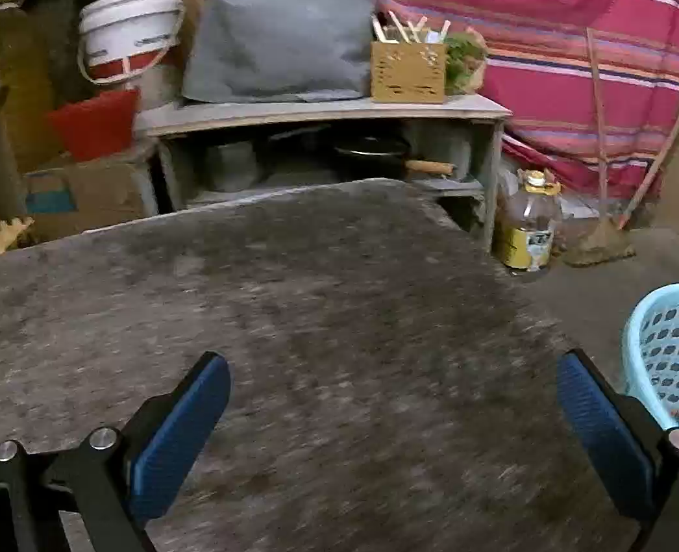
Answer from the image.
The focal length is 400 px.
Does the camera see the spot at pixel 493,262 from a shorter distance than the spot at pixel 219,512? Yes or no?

no

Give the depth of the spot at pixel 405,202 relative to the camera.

about 46.7 cm

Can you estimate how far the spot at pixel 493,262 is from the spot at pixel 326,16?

about 65.2 cm

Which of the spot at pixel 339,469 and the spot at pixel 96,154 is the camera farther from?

the spot at pixel 96,154

